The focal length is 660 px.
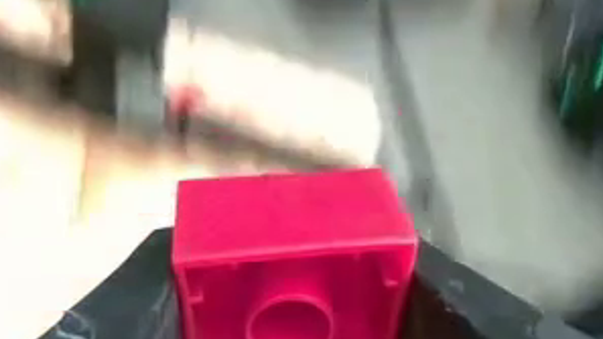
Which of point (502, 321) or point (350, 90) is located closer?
point (502, 321)

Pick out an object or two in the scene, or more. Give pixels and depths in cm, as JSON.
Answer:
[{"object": "red block", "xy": [295, 317], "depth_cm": 9.7}]

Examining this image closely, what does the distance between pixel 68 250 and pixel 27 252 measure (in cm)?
3.3

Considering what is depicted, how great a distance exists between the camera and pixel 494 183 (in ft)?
8.175

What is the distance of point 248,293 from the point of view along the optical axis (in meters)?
0.092

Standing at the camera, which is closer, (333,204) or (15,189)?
(333,204)

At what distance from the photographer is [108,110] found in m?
0.633

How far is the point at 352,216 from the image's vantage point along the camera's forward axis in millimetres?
96

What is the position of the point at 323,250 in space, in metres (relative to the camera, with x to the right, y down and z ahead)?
(0.003, 0.011, 0.090)

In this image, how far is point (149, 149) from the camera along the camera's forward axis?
64.0cm

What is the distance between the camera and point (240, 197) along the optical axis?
10.1cm

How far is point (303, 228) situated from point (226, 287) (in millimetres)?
14

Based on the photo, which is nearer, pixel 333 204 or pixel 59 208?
pixel 333 204

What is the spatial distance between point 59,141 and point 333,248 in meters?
0.544

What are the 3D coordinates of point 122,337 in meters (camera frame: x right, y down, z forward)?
(-0.019, 0.018, 0.068)

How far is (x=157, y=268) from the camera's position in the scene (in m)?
0.088

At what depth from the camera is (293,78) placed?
83.4cm

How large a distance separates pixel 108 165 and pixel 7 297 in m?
0.164
